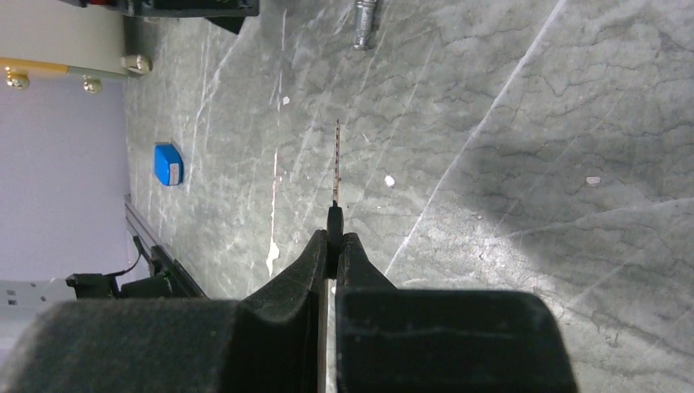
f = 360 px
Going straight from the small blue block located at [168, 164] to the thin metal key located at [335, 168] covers 29.7 cm.
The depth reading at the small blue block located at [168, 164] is 42.8 cm.
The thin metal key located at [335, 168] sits 22.3 cm from the camera.
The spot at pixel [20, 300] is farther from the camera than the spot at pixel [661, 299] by 22.4 cm.
